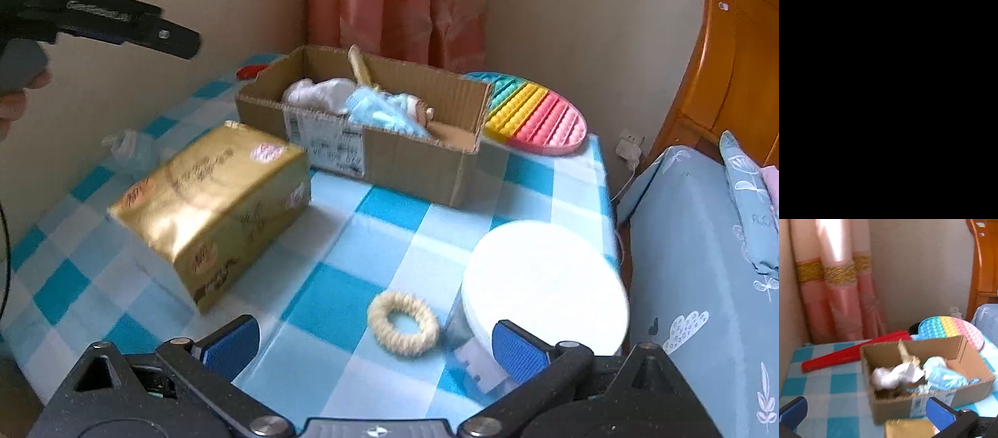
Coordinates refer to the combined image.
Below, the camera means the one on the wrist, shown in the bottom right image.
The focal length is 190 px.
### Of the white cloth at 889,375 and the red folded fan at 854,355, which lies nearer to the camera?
the white cloth

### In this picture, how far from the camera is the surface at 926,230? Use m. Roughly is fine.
0.98 m

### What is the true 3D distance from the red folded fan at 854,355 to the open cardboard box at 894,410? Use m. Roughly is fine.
0.19 m

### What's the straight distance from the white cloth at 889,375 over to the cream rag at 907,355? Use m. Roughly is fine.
0.06 m

